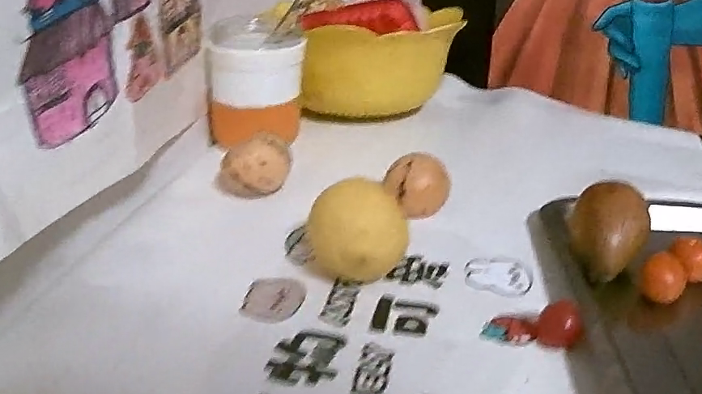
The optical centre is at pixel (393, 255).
What would the coordinates of the jar be in the camera's reference frame (x right, y down, z forward), in centimeters?
(-11.2, -15.4, 45.8)

